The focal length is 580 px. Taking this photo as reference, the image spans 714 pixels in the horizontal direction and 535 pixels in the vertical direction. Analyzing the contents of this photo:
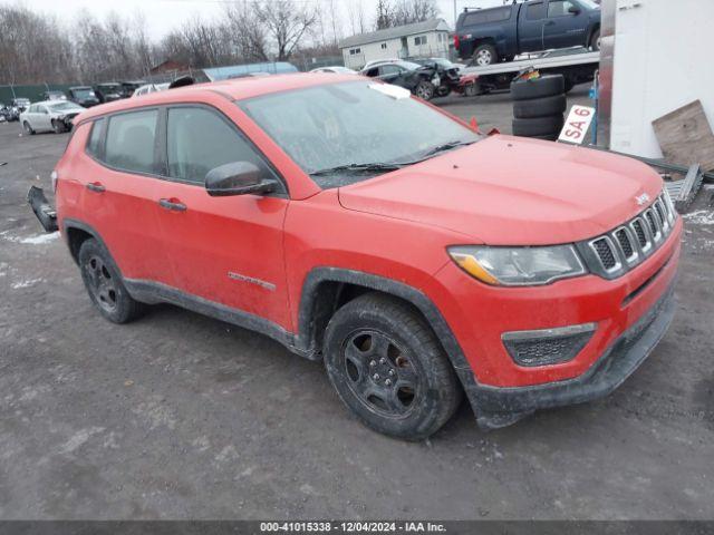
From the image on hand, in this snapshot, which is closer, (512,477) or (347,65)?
(512,477)

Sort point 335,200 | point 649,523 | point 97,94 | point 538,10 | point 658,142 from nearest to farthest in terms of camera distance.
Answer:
point 649,523, point 335,200, point 658,142, point 538,10, point 97,94

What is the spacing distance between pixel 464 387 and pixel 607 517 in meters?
0.77

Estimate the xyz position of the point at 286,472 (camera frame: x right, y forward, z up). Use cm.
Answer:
(-35, 291, -102)

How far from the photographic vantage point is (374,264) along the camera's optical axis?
8.64 ft

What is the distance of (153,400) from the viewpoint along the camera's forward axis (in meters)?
3.69

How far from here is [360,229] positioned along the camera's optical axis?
269 centimetres

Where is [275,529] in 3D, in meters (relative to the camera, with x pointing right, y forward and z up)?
(-0.36, 2.57, -1.16)

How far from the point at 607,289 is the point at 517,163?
0.98 metres

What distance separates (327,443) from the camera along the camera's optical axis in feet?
10.1

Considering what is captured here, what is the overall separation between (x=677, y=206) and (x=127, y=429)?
5.56 metres

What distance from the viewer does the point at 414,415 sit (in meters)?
2.84

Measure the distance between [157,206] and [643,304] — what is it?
287 cm

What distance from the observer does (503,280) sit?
2.38m

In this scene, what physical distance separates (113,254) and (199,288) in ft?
3.61

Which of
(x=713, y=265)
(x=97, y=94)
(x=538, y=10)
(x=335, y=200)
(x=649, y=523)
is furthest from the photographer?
(x=97, y=94)

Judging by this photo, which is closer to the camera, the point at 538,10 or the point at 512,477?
the point at 512,477

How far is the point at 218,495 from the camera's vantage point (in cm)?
280

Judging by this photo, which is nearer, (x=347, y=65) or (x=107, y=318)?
(x=107, y=318)

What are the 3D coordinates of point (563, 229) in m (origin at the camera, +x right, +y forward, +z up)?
(0.85, 2.38, 0.16)

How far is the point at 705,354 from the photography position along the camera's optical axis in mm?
3443

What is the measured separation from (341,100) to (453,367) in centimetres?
190

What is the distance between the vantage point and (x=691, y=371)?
10.8 feet
